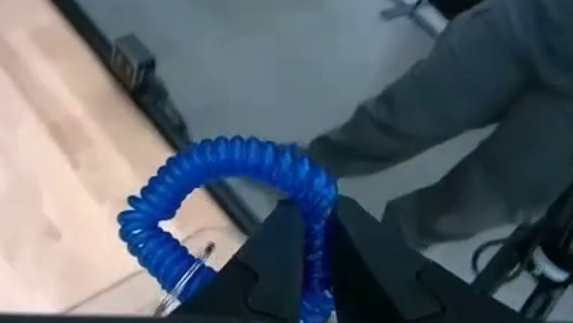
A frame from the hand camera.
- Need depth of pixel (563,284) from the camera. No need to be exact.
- 52 centimeters.
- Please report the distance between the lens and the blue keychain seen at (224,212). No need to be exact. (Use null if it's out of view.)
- 50 centimeters.
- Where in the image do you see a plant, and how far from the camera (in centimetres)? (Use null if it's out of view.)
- null
